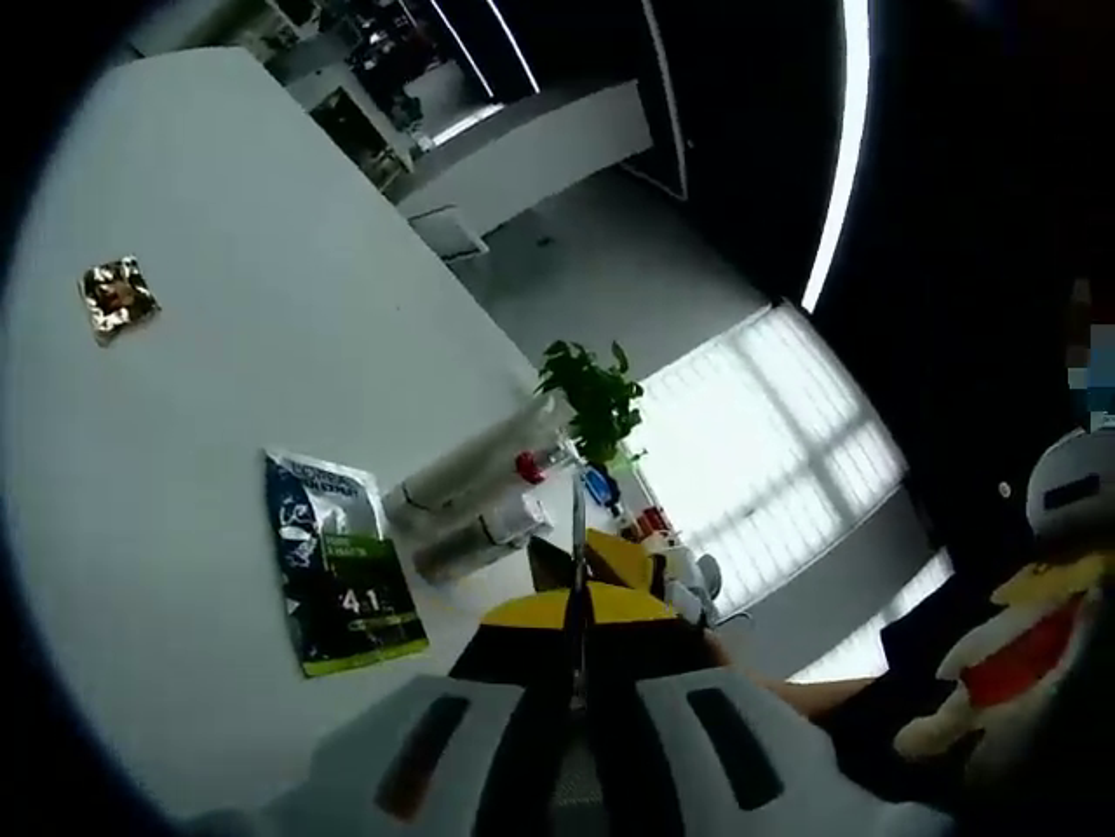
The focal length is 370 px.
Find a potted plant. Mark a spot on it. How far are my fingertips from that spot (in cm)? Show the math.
Where the fingertips would meet: pixel (557, 558), depth ≈ 12.4 cm
Potted plant: pixel (601, 393), depth ≈ 103.7 cm
Forward = object depth - fingertip depth = 103.7 - 12.4 = 91.3 cm
Right of the fingertips ≈ 10.8 cm
Down from the fingertips ≈ -11.7 cm
Distance = √(forward² + right² + down²) = √(91.3² + 10.8² + (-11.7)²) = 92.7 cm
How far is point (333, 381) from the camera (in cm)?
31.7
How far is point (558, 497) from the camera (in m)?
0.883
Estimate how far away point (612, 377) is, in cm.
107.8
